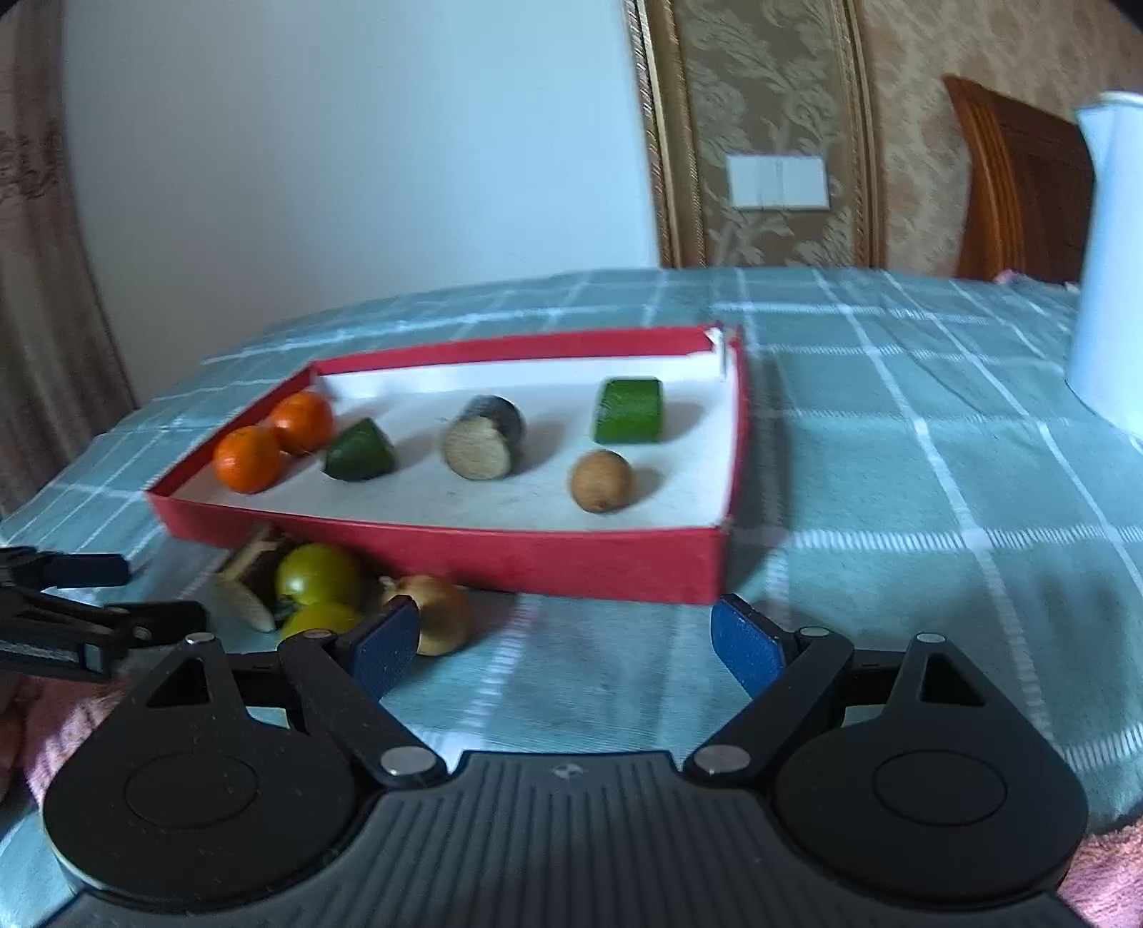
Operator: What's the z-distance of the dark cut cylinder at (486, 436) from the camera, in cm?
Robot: approximately 24.4cm
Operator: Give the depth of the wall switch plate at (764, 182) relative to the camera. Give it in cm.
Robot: approximately 71.9cm
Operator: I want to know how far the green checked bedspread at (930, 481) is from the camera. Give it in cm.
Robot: approximately 20.7cm
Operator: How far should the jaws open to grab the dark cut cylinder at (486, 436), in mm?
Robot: approximately 36mm
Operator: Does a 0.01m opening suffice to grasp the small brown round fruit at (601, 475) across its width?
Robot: nope
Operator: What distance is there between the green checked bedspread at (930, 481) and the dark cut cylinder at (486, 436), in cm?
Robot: approximately 21.0cm
